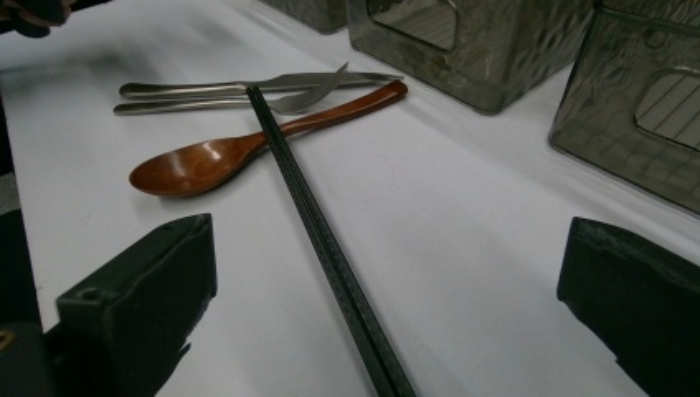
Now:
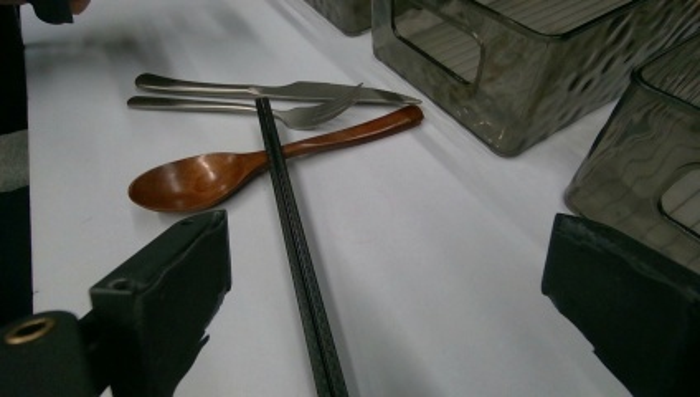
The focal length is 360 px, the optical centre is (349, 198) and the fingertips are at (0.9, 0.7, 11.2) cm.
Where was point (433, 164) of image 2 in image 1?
[424, 128]
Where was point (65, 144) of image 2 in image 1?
[54, 153]
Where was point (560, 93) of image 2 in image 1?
[530, 48]
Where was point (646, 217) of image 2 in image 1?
[627, 139]
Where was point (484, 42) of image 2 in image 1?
[458, 7]
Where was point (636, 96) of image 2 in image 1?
[600, 22]
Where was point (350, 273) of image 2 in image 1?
[362, 230]
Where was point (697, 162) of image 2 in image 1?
[661, 71]
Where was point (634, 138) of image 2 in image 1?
[604, 62]
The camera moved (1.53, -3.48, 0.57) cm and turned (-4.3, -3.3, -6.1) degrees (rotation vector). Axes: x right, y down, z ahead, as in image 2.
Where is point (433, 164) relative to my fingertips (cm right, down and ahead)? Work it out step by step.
Same point in image 1: (424, 128)
Lens distortion: small
With the camera's turn undone = (424, 128) rotated by (4.3, 3.3, 6.1) degrees = (456, 108)
Disparity in y = 108 − 164 = -56 px
Pixels from centre = 108 − 198 = -90 px
Depth = (focal length × move down − pixels from centre × move ahead) / disparity = (360 × (-3.48) − (-90) × 0.57) / (-56) = (-1252.8 − (-51.3)) / (-56) = -1201.5 / (-56) = 21.5 cm
Right of the camera = (x − centre x) × depth / focal length = (433 − 349) × 21.5 / 360 = 5.0 cm
Down from the camera = (y − centre y) × depth / focal length = (164 − 198) × 21.5 / 360 = -2.0 cm
Offset = (right, down, depth) − fingertips = (5.0, -2.0, 21.5) − (0.9, 0.7, 11.2) = (4.1, -2.7, 10.3) cm
Would the fingertips close on that exact spot? no
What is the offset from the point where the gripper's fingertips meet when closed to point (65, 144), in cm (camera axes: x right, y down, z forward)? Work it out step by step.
Same point in image 1: (54, 153)
Lens distortion: small
With the camera's turn undone = (54, 153) rotated by (4.3, 3.3, 6.1) degrees = (91, 99)
Disparity in y = 99 − 144 = -45 px
Pixels from centre = 99 − 198 = -99 px
Depth = (focal length × move down − pixels from centre × move ahead) / disparity = (360 × (-3.48) − (-99) × 0.57) / (-45) = (-1252.8 − (-56.43)) / (-45) = -1196.37 / (-45) = 26.6 cm
Right of the camera ≈ -21.3 cm
Down from the camera ≈ -4.0 cm
Offset = (right, down, depth) − fingertips = (-21.3, -4.0, 26.6) − (0.9, 0.7, 11.2) = (-22.2, -4.7, 15.4) cm
Would the fingertips close on that exact spot? no
